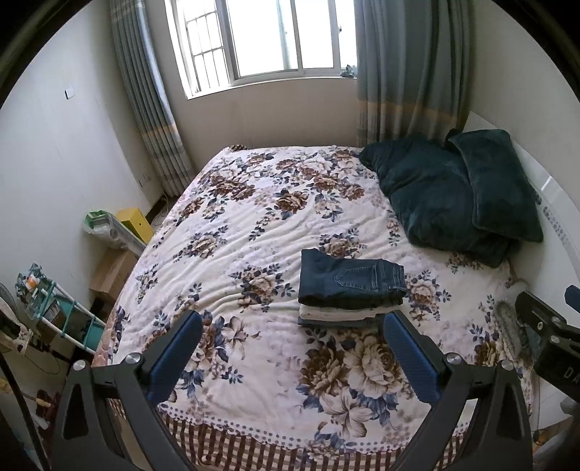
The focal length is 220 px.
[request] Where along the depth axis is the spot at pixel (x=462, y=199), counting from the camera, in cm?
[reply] Approx. 66.1 cm.
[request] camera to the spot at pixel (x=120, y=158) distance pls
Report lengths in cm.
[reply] Approx. 136.4 cm.
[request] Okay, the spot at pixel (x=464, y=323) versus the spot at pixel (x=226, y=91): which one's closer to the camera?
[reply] The spot at pixel (x=464, y=323).
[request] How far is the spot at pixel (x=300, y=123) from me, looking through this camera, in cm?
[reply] Approx. 142.5 cm.
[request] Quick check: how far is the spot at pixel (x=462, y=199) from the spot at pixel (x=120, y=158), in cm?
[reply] Approx. 231.6 cm.
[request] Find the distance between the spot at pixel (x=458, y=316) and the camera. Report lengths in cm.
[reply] Approx. 56.5 cm.
